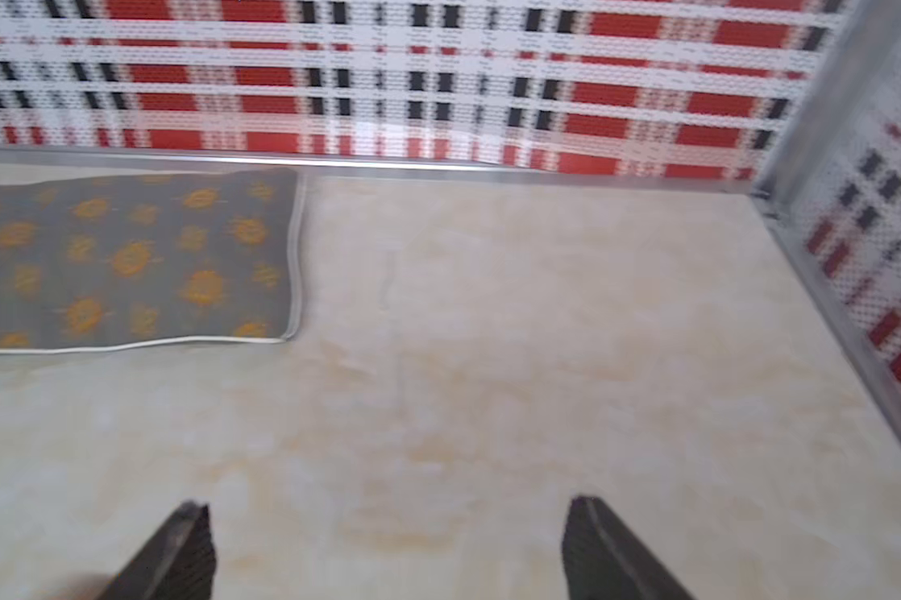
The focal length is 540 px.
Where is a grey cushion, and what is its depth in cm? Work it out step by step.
Pixel: (55, 263)
Endpoints: (31, 183), (44, 353)
Apparent size = √((44 - 31)² + (353 - 183)²) = 170 px
True size ≈ 14.2 cm
Distance from the camera = focal length · true size / apparent size = 540 · 14.2 / 170 = 45.1 cm
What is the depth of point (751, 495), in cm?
35.1
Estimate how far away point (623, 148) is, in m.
0.592
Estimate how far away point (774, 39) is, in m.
0.506
